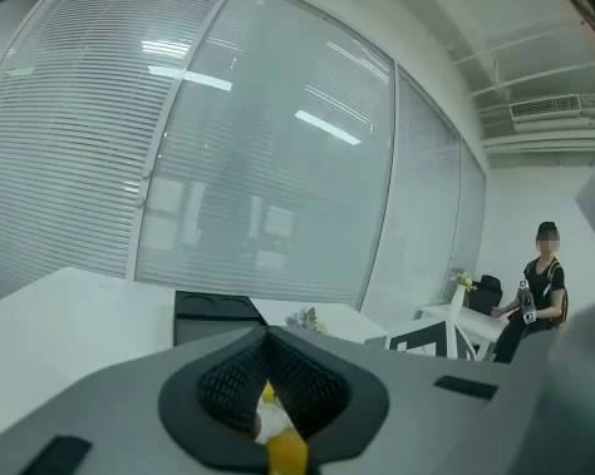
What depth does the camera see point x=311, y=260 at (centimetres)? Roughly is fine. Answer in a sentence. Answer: The distance from the camera to point x=311, y=260 is 81 cm.
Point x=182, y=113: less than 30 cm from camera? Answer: no
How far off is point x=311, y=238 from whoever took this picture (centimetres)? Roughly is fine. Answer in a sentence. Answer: Point x=311, y=238 sits 79 cm from the camera.
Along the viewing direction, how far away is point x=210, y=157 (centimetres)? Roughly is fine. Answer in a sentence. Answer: Point x=210, y=157 is at a depth of 56 cm.
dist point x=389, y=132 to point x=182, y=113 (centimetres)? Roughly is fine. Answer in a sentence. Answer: distance from point x=389, y=132 to point x=182, y=113 is roughly 102 cm
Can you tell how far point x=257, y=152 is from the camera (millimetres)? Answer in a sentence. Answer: Point x=257, y=152 appears at a camera distance of 639 mm.
